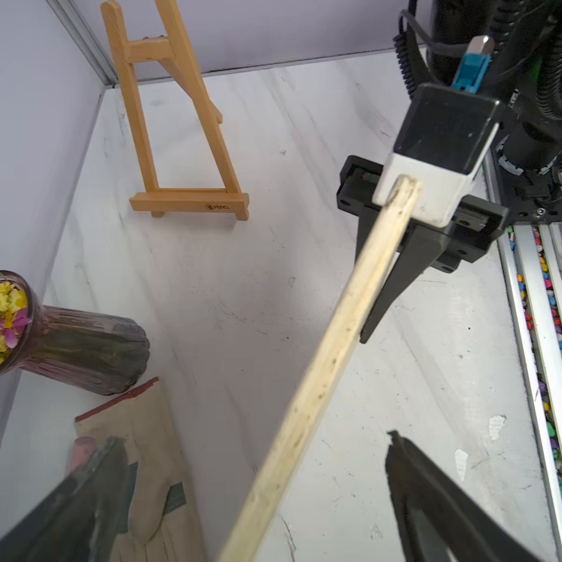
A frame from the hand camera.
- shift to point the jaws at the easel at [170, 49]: Left: 4.2 inches, up: 5.7 inches
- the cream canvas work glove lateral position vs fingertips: Left: 4.9 inches
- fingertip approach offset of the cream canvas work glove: 5.6 inches
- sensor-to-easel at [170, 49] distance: 14.6 inches
